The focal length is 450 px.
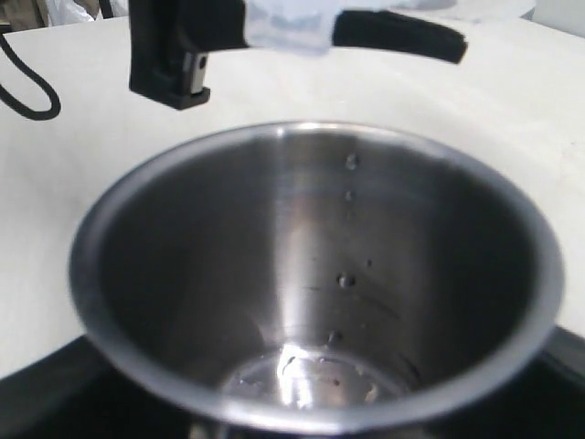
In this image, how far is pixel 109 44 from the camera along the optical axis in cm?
41.4

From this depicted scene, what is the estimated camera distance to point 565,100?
0.29 meters

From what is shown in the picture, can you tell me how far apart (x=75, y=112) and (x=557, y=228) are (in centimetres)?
28.6

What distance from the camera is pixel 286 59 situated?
36.7 cm

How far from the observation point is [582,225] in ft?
0.63

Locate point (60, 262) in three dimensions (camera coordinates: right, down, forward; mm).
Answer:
(-95, 25, 187)

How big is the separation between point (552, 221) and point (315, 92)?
0.17m

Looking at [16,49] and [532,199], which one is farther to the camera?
[16,49]

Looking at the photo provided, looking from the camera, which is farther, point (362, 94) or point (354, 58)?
point (354, 58)

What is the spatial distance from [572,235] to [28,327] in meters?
0.21

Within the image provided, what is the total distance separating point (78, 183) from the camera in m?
0.23

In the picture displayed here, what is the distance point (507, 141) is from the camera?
0.822ft

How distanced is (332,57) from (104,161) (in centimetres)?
20.5

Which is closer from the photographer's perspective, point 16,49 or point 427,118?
point 427,118

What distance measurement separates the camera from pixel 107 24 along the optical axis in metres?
0.47

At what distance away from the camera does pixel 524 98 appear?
11.55 inches

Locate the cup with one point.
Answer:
(310, 238)

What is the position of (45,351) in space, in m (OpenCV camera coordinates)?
(-0.082, 0.050, 0.152)
